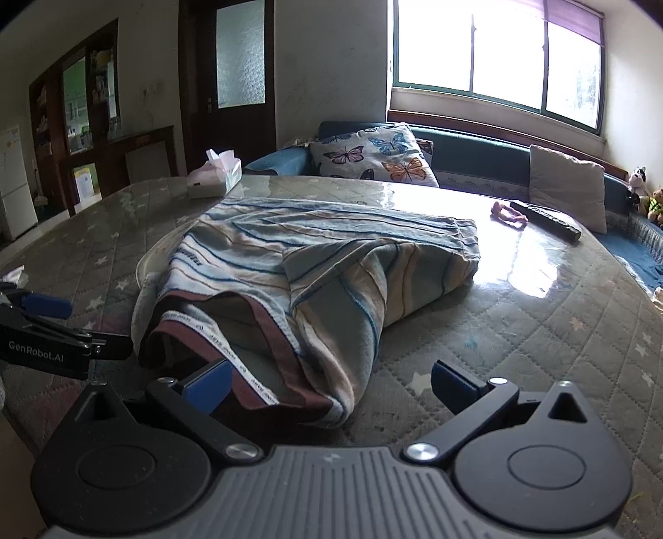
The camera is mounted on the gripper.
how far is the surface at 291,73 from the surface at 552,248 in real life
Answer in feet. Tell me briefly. I get 6.7 feet.
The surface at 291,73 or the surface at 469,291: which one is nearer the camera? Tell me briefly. Looks like the surface at 469,291.
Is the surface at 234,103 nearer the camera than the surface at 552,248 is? nope
